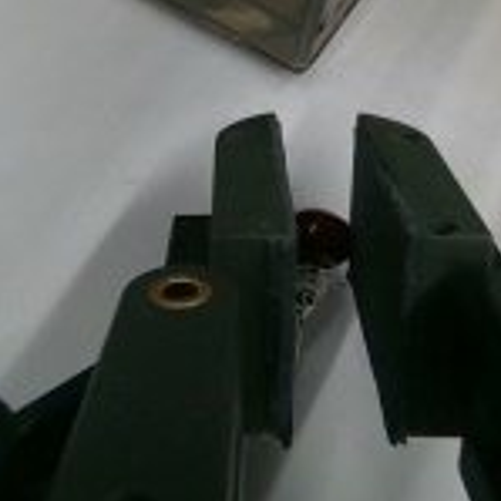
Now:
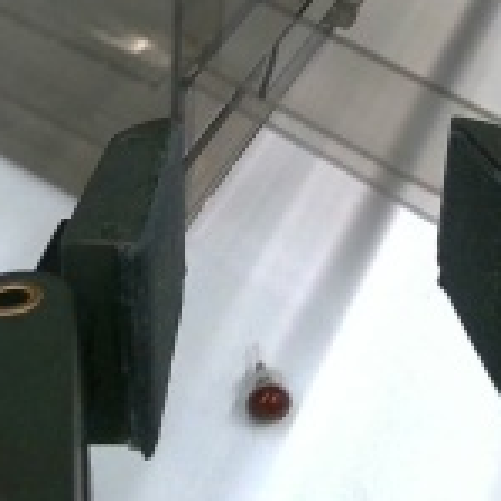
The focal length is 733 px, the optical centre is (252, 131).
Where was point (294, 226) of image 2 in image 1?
[487, 58]
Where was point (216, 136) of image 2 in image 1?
out of view
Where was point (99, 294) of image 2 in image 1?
on the gripper
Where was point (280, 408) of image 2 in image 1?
out of view
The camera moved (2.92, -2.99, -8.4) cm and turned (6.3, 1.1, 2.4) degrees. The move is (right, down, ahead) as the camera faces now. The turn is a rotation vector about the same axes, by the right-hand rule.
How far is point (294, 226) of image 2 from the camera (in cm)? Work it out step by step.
Match in image 1: (487, 58)
Lens distortion: small
Corrected for the turn = (487, 58) rotated by (-6.3, -1.1, -2.4) degrees = (469, 130)
Parallax in x = 469 − 294 = 175 px
Pixels from centre = 469 − 252 = 217 px
Depth = (focal length × move right − pixels from centre × move ahead) ÷ parallax = (733 × 2.92 − 217 × (-8.4)) ÷ 175 = (2140.36 − (-1822.8)) ÷ 175 = 3963.16 ÷ 175 = 22.6 cm
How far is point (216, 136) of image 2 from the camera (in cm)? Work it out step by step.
Match in image 1: out of view, so can't triangulate
Estimated depth ≈ 20.7 cm
